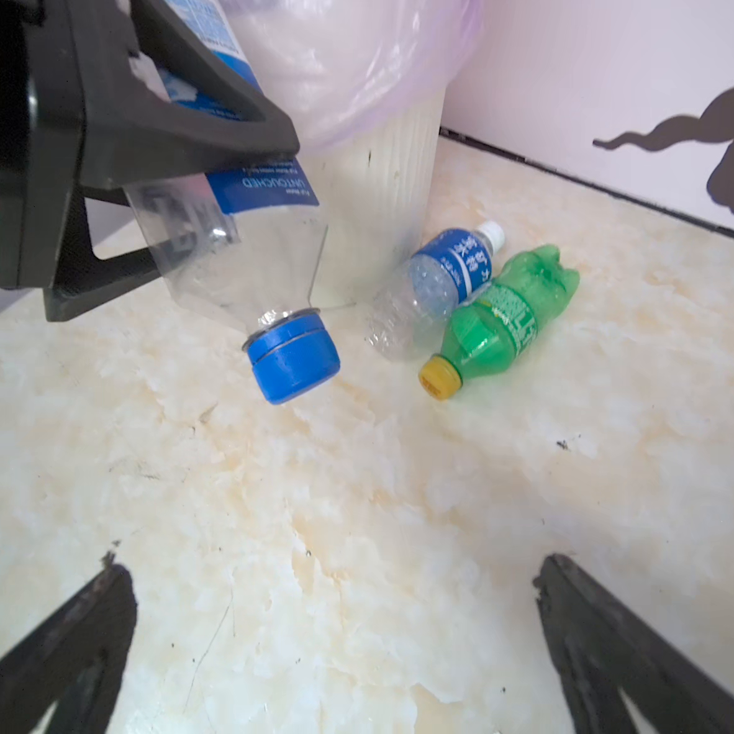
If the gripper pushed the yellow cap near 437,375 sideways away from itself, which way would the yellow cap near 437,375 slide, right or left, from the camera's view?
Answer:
Right.
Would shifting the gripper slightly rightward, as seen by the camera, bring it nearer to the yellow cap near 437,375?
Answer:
Yes.
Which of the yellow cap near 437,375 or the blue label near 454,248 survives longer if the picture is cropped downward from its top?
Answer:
The yellow cap.
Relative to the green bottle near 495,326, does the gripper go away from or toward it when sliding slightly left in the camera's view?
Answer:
Away from.
